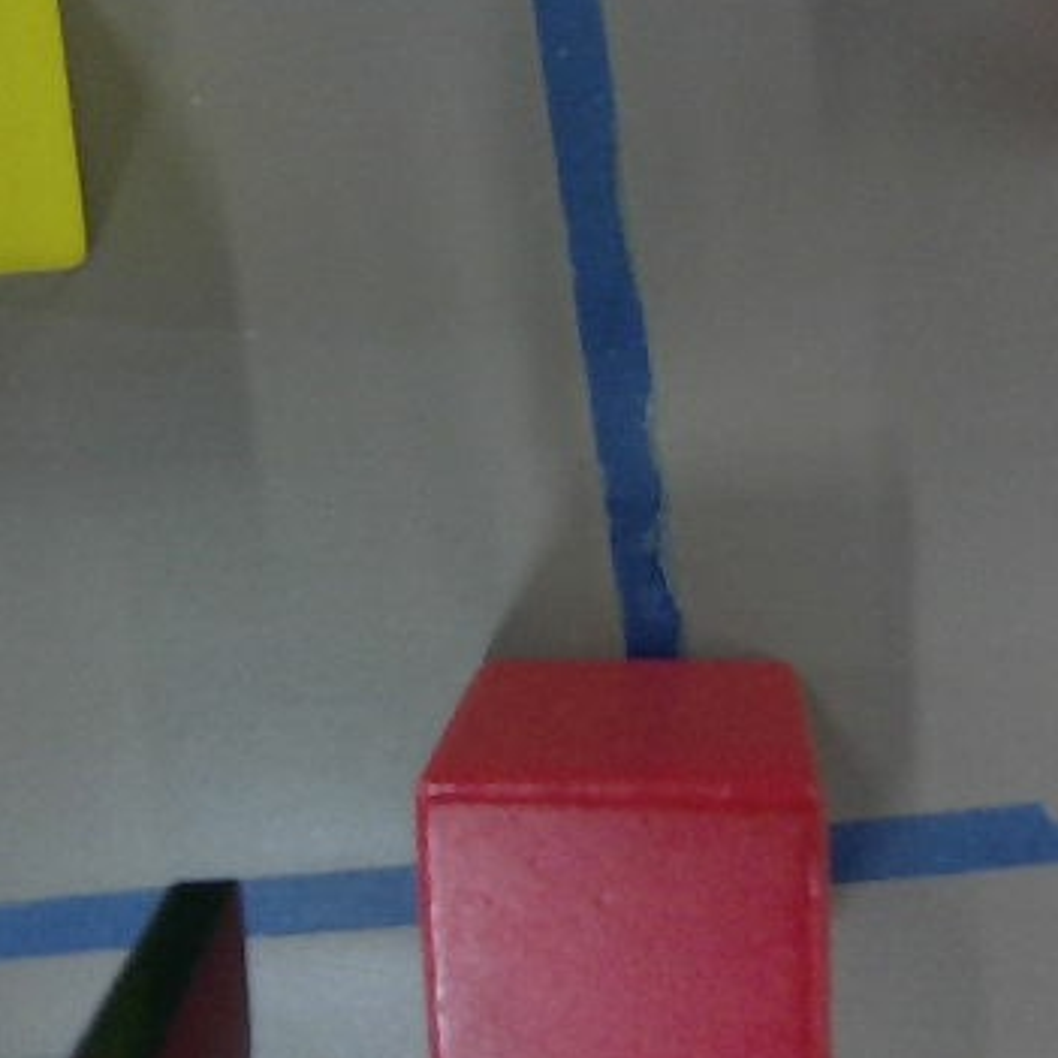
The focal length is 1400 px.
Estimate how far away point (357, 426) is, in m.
0.21
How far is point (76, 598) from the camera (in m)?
0.22
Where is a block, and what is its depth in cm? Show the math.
Pixel: (622, 818)
Edges: (420, 892), (827, 892)
Span in pixels = 827 - 420 = 407 px
Physical span ≈ 4.9 cm
Depth = focal length × physical span / span in pixels = 1400 × 4.9 / 407 = 16.9 cm
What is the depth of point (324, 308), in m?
0.21
